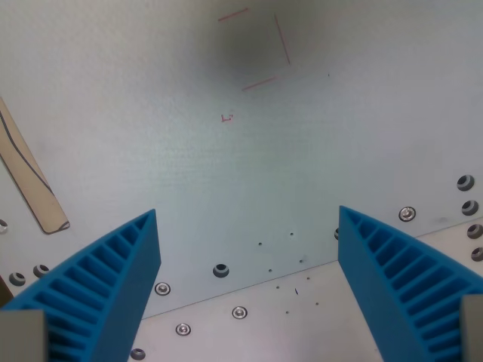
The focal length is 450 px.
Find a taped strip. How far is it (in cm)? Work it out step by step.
Location: (30, 182)
Endpoints: (10, 175), (36, 161)
Apparent size = √((36 - 10)² + (175 - 161)²) = 30 px
Actual size ≈ 2.2 cm
Depth = focal length · actual size / apparent size = 450 · 2.2 / 30 = 33.0 cm
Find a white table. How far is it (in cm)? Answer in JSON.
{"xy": [226, 174], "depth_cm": 34.3}
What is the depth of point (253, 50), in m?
0.305
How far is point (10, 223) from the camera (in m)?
0.355
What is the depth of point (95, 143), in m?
0.331
